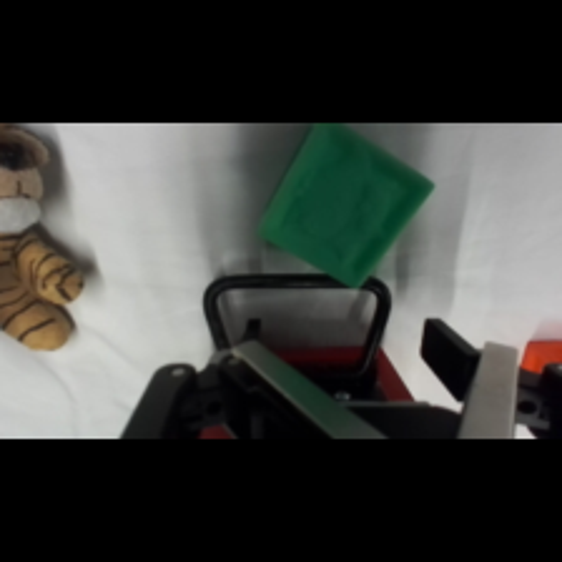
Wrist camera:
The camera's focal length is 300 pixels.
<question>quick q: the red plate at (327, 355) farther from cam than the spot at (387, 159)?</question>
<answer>Yes</answer>
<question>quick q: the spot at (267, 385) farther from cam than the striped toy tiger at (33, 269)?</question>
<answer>No</answer>
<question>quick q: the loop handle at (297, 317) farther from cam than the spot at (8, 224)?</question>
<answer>Yes</answer>
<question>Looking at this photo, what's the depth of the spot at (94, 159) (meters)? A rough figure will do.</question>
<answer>Estimated at 0.17m.</answer>
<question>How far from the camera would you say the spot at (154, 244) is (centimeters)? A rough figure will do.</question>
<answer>It's about 18cm away.</answer>
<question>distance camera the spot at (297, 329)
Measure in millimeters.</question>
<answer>That's 210mm.</answer>
